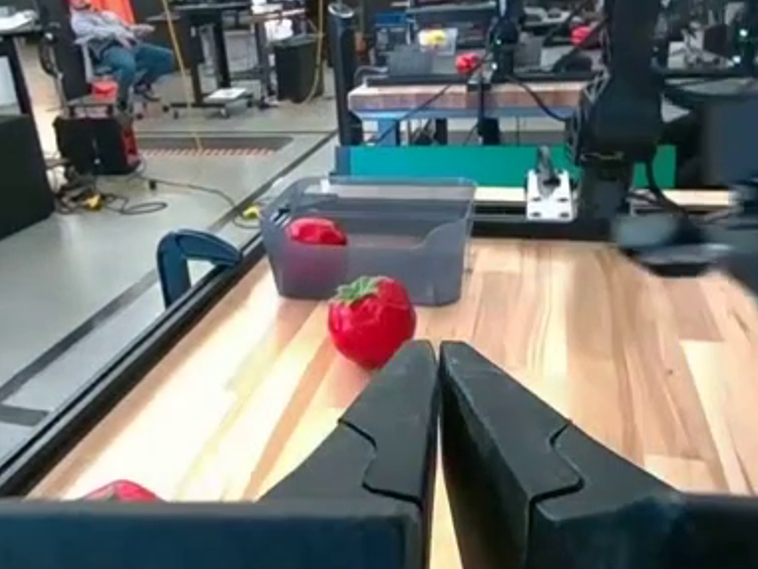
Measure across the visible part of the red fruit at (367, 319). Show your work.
Real size ≈ 6.7 cm
Endpoints: (338, 350), (401, 286)
Apparent size = √((401 − 338)² + (350 − 286)²) = 90 px
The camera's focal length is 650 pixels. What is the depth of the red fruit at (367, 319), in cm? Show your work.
Depth = focal length × real size ÷ apparent size = 650 × 6.7 ÷ 90 = 48.4 cm
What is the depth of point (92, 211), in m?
3.800
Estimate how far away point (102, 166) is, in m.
4.452
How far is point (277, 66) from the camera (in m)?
5.865
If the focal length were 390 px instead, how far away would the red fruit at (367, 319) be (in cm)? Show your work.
Depth = focal length × real size ÷ apparent size = 390 × 6.7 ÷ 90 = 29.0 cm
